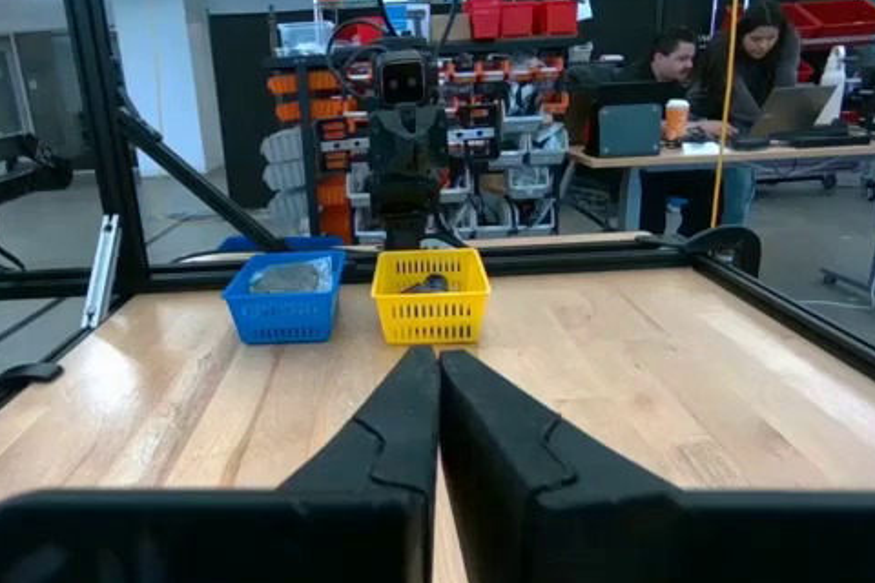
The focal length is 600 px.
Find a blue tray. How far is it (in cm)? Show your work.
Position in the image: (276, 317)
Edge pixels: (225, 300), (336, 295)
Apparent size = √((336 - 225)² + (300 - 295)²) = 111 px
True size ≈ 10.8 cm
Depth = focal length · true size / apparent size = 600 · 10.8 / 111 = 58.4 cm
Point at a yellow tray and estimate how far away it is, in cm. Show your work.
Position in the image: (422, 317)
Edge pixels: (372, 296), (487, 296)
Apparent size = 487 - 372 = 115 px
True size ≈ 10.5 cm
Depth = focal length · true size / apparent size = 600 · 10.5 / 115 = 54.8 cm
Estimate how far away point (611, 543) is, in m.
0.044
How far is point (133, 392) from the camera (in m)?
0.518
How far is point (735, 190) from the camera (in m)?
2.448
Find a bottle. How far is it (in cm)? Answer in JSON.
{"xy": [835, 66], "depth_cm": 233.9}
